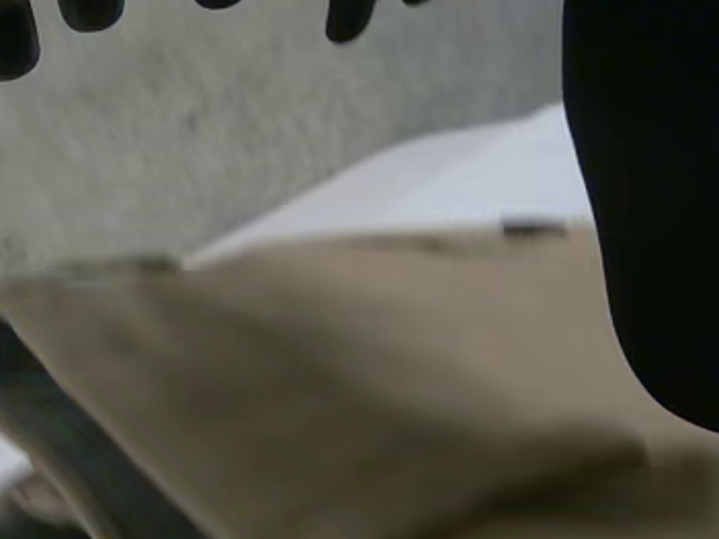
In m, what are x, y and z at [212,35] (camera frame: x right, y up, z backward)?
(-0.131, 0.207, -0.710)

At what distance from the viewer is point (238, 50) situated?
2.398 ft

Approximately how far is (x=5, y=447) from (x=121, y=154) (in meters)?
0.274

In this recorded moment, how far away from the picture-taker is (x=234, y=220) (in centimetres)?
73.3

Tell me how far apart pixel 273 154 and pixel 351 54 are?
5.78 inches

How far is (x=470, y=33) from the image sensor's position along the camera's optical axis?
37.97 inches

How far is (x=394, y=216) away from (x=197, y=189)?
0.571 feet

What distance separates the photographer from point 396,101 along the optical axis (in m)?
0.881

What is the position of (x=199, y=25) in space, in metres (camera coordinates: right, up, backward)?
(-0.140, 0.213, -0.700)

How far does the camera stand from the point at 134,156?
656mm

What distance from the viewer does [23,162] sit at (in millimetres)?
588

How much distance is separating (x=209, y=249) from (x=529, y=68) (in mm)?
540

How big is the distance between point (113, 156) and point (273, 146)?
17.0 centimetres

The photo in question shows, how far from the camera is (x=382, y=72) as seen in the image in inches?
34.00

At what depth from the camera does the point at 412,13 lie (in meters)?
0.891

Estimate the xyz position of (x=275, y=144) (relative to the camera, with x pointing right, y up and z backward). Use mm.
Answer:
(-81, 118, -765)

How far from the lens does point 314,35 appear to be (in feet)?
2.605
